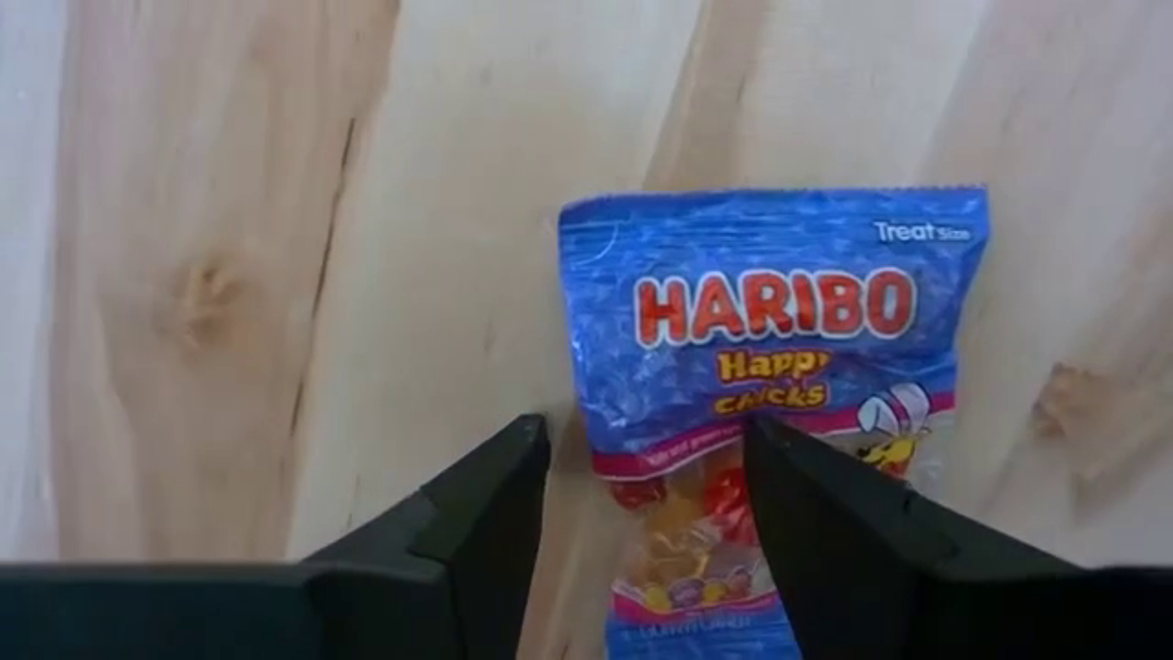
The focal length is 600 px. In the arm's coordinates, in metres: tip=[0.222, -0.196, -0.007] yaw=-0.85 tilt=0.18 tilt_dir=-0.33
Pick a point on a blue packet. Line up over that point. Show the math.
Blue packet: pixel (770, 384)
Where the gripper would land: (646, 439)
Error right in the picture: about 0.019 m
Error up in the picture: about 0.013 m
Picture right, in the arm's axes = (cos(yaw), sin(yaw)) = (cos(-0.85), sin(-0.85)) = (0.660, -0.751)
Picture up, in the arm's axes = (-sin(yaw), cos(yaw)) = (0.751, 0.660)
Move = error right * picture right + error up * picture up = 0.019 * (0.660, -0.751) + 0.013 * (0.751, 0.660) = (0.022, -0.006) m
New position = tip + move = (0.222, -0.196) + (0.022, -0.006) = (0.244, -0.202) m
Length of the move = sqrt(0.022^2 + (-0.006)^2) = 0.023 m
Lined up before moving (within 0.02 m)? 0.023 >= 0.02, so no
